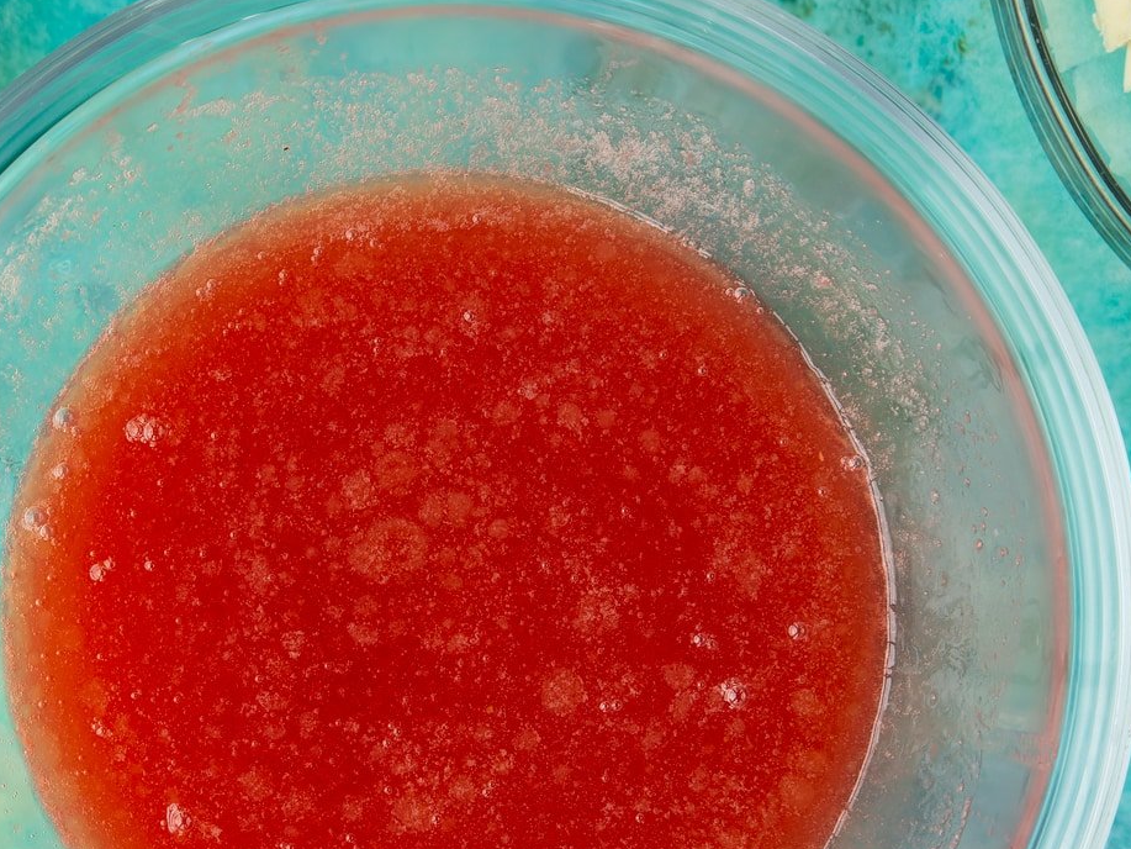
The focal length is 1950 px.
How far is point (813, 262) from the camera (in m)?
0.36
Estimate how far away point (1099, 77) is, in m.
0.35
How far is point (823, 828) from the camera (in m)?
0.37
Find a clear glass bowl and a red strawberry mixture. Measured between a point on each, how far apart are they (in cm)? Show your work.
Clear glass bowl: at (910, 396), depth ≈ 36.3 cm
Red strawberry mixture: at (447, 618), depth ≈ 35.3 cm
Gap across the image ≈ 9.6 cm
Depth gap = 36.3 − 35.3 = 1.0 cm
Straight-line distance = √(gap across the image² + depth gap²) = √(9.6² + 1.0²) = 9.7 cm
